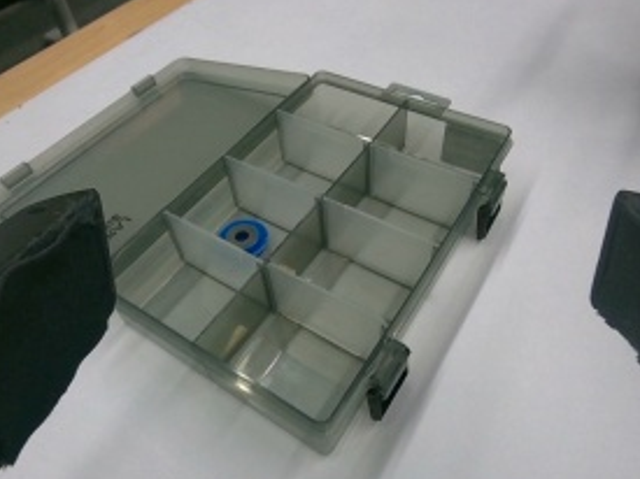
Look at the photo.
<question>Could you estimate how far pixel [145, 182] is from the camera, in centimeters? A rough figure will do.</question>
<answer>That's 33 cm.</answer>
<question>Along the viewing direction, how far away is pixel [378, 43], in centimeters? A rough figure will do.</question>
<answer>Around 43 cm.</answer>
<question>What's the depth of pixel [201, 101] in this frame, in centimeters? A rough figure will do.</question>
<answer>About 38 cm.</answer>
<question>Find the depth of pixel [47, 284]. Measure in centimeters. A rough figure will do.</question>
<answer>Around 7 cm.</answer>
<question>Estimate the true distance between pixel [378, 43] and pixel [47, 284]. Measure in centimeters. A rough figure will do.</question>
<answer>41 cm or so.</answer>
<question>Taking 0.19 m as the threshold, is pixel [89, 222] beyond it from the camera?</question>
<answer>No</answer>
